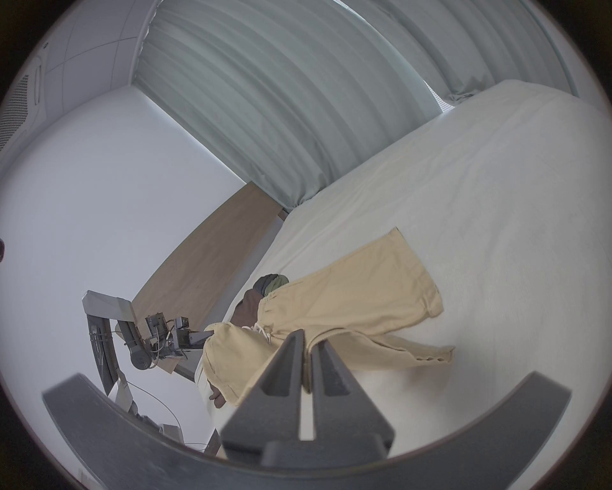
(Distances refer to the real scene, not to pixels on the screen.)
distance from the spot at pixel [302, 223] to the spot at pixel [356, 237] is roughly 557 mm
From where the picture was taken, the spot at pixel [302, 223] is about 1003 mm away.
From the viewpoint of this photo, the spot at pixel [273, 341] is 348 mm away.
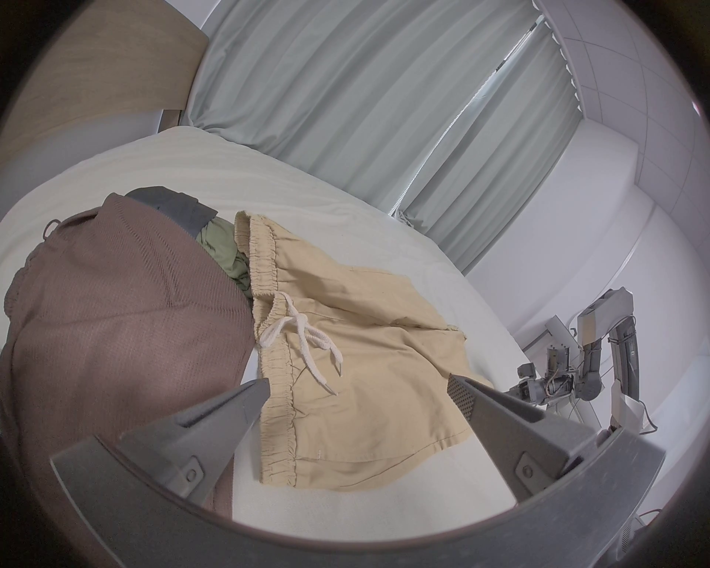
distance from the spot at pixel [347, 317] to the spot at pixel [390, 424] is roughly 150 mm
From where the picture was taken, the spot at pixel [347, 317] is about 261 mm away.
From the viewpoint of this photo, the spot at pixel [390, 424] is 199 mm away.
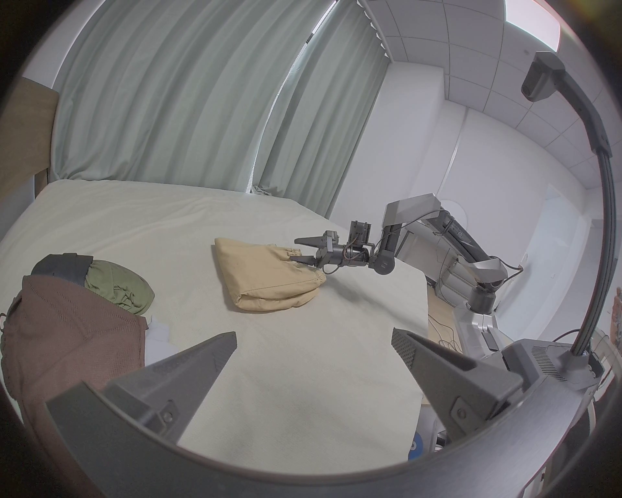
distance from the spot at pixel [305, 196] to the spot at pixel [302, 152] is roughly 502 mm
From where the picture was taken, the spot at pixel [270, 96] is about 975 mm away.
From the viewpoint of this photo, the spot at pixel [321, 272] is 447 mm away.
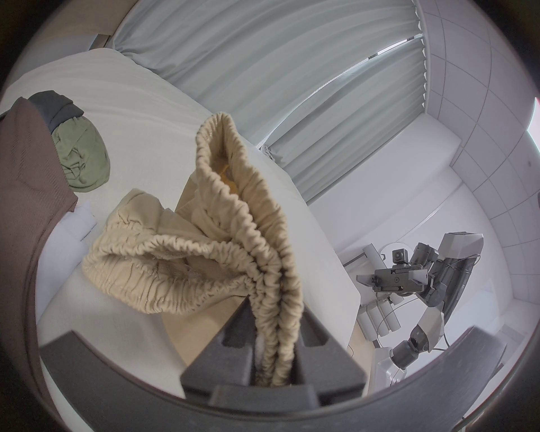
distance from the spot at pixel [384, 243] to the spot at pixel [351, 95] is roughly 2114 mm
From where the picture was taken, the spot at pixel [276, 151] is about 1369 mm away.
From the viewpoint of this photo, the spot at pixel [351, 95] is 1002 mm away.
